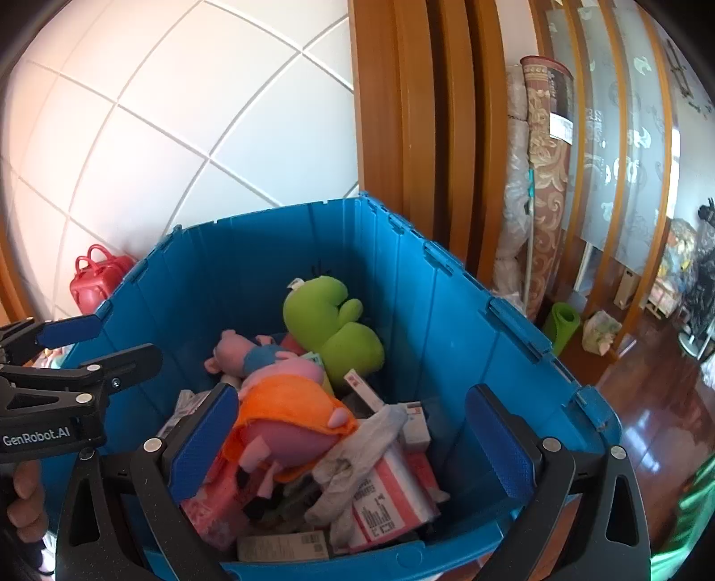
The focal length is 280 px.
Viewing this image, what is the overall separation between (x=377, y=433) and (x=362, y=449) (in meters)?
0.02

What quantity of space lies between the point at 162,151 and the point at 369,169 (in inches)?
24.73

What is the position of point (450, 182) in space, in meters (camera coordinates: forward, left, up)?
(0.734, -0.296, 0.368)

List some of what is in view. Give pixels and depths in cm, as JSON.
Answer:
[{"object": "crumpled whitish cloth", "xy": [357, 455], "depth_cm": 23.2}]

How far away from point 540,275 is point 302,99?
1.06 m

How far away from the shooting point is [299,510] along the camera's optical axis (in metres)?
0.27

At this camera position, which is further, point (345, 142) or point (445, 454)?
point (345, 142)

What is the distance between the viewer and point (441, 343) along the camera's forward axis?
0.887 ft

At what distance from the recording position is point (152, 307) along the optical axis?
32.5 centimetres

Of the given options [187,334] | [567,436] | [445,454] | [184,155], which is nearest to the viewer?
[567,436]

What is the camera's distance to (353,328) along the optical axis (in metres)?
0.46

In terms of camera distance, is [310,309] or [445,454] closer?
[445,454]

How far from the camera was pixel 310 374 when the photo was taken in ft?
1.12

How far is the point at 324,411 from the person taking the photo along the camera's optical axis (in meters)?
0.25

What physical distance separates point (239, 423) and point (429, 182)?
2.444 feet

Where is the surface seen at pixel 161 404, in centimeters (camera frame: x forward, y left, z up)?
(29.0, 25.6, -13.4)

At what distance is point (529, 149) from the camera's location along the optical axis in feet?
2.39

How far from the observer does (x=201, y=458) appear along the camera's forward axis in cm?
7.3
